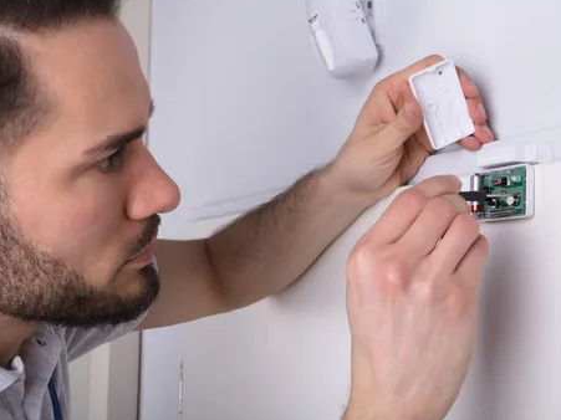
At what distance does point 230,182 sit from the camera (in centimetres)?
125

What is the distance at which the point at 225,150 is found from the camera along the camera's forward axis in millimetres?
1273

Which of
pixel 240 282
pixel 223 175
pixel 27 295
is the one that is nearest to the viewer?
pixel 27 295

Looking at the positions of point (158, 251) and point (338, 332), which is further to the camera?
point (158, 251)

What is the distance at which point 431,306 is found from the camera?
2.14 ft

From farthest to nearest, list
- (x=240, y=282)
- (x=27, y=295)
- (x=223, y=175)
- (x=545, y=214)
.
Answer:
(x=223, y=175) > (x=240, y=282) > (x=27, y=295) > (x=545, y=214)

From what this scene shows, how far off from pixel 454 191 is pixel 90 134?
1.19 feet

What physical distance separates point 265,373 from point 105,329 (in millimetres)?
233

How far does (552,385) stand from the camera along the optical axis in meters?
0.63

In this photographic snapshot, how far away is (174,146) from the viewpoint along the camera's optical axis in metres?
1.50

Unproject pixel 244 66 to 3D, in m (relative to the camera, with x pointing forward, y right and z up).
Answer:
(1.22, -0.06, 0.24)

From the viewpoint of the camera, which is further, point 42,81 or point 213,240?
point 213,240

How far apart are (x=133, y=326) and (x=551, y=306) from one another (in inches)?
23.2

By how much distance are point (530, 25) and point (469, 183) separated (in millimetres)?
167

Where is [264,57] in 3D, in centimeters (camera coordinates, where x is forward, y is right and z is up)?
(115, -3, 24)

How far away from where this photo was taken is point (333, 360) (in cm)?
90

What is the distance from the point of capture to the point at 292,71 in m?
1.07

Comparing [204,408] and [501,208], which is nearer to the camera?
[501,208]

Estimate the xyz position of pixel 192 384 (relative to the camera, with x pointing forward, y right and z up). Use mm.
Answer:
(1253, -150, -298)

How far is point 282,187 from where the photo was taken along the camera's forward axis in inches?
42.9

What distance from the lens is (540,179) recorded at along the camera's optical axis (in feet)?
2.15

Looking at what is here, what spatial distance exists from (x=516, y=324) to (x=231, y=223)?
0.51 m

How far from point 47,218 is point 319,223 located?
33cm
